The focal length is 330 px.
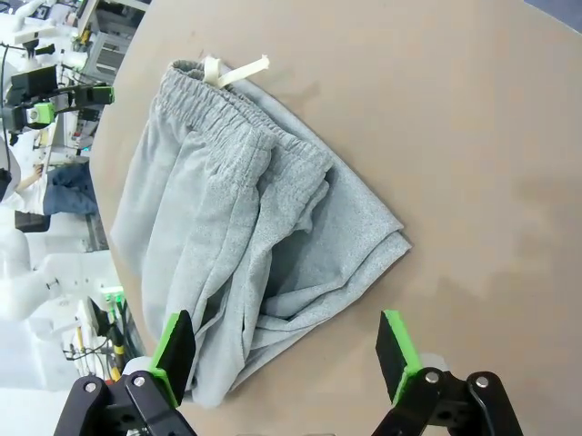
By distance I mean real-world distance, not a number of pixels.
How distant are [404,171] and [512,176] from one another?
7.4cm

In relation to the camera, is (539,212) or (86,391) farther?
(539,212)

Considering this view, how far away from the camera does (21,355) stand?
743 mm

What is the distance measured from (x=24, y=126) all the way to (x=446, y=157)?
17.86 inches

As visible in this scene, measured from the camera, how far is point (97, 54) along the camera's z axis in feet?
5.889

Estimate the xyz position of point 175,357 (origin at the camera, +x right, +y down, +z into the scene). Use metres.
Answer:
(-0.042, 0.047, 0.110)

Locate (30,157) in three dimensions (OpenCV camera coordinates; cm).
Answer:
(-183.7, -49.6, 177.9)

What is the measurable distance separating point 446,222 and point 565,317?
0.099 m

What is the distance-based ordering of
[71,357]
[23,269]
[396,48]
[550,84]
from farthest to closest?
[71,357] → [23,269] → [396,48] → [550,84]

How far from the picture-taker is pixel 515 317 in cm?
16.1

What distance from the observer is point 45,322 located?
104.0cm

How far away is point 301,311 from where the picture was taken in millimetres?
257

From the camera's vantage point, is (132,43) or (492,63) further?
(132,43)

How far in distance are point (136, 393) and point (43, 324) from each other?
4.456 feet

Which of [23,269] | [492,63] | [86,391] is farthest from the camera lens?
[23,269]

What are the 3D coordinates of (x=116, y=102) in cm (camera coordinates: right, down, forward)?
(-38.5, -27.8, 62.6)

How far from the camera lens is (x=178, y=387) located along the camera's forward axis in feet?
0.354

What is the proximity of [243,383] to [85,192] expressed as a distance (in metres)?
2.753

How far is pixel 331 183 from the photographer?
9.83 inches

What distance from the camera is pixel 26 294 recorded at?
0.583 metres

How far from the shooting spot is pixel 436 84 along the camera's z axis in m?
0.197

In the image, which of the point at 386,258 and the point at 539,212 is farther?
the point at 386,258

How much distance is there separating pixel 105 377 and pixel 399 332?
1.107 m
